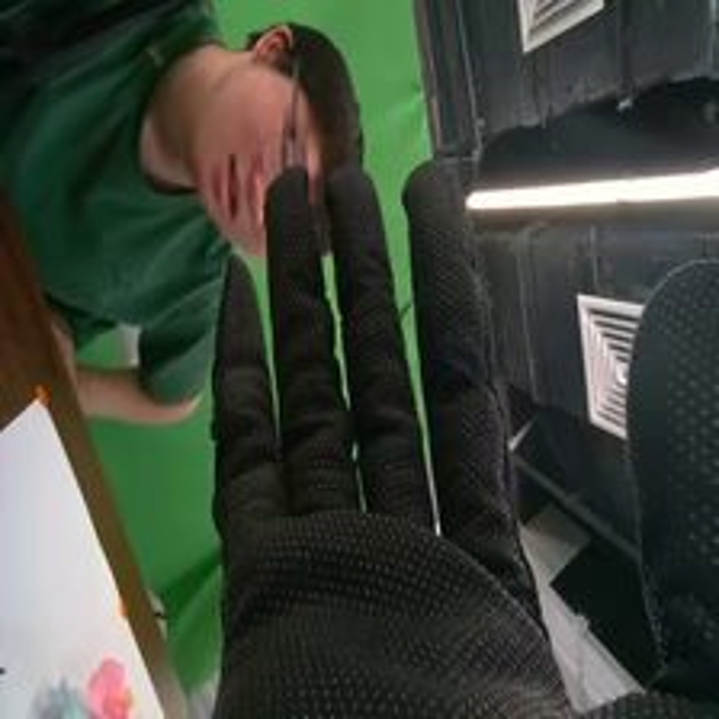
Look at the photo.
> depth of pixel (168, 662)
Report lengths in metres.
Maybe 0.467 m.
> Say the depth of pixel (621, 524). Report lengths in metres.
Approximately 2.405 m.
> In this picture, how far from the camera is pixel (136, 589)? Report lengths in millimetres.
Maybe 436 mm.
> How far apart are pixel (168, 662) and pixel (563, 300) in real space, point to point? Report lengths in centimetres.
They're about 224.4 cm apart.
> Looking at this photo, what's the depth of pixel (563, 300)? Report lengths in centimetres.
The depth is 213.8 cm.
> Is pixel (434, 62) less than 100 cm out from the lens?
No.
